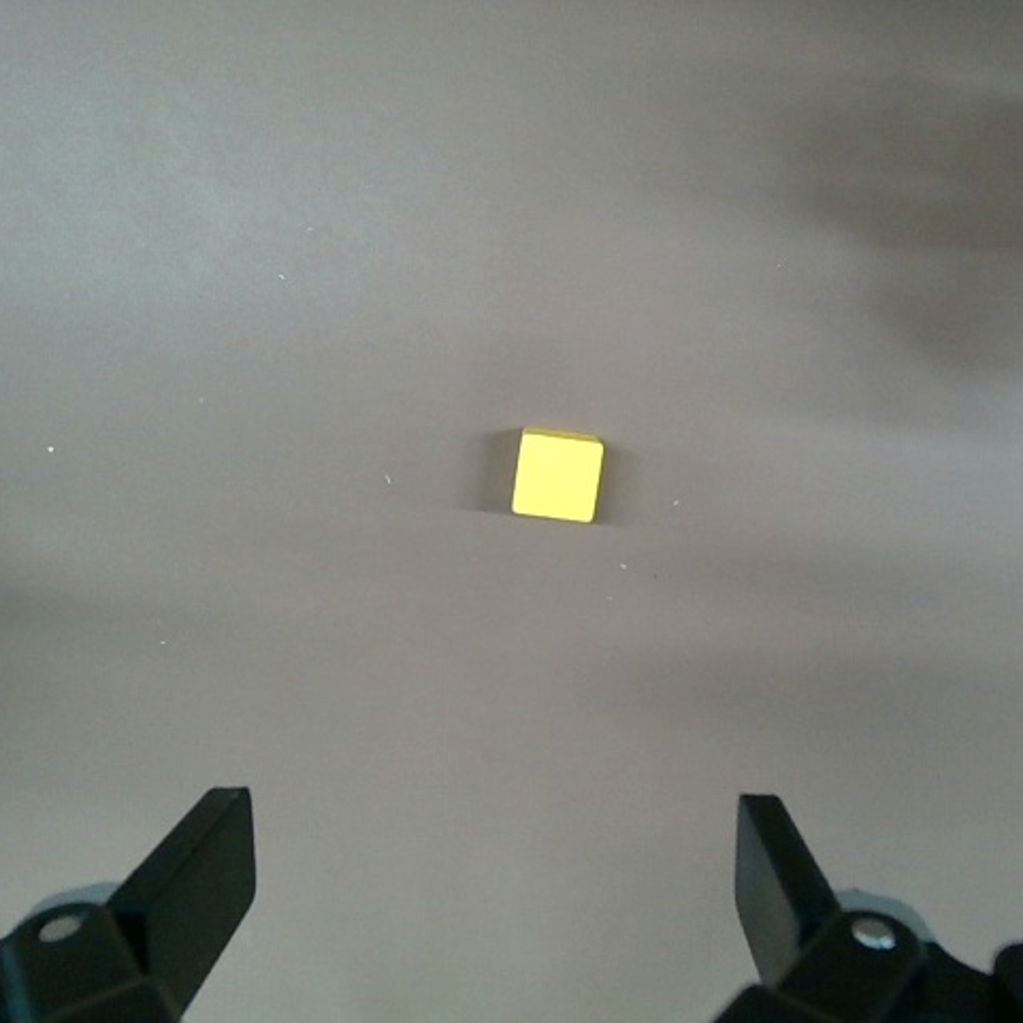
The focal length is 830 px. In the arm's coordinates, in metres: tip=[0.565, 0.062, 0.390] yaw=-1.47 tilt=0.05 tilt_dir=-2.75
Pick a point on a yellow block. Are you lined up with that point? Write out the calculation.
Yellow block: pixel (559, 463)
Going straight down, the gripper lands at: (525, 518)
Gap right in the image: about 0.021 m
Gap up in the image: about 0.033 m
Image right, in the arm's axes = (cos(yaw), sin(yaw)) = (cos(-1.47), sin(-1.47)) = (0.101, -0.995)
Image up, in the arm's axes = (-sin(yaw), cos(yaw)) = (0.995, 0.101)
Move = gap right * image right + gap up * image up = 0.021 * (0.101, -0.995) + 0.033 * (0.995, 0.101) = (0.035, -0.018) m
New position = tip + move = (0.565, 0.062) + (0.035, -0.018) = (0.600, 0.044) m
Length of the move = sqrt(0.035^2 + (-0.018)^2) = 0.039 m
Lined up (within 0.02 m)? 0.039 >= 0.02, so no
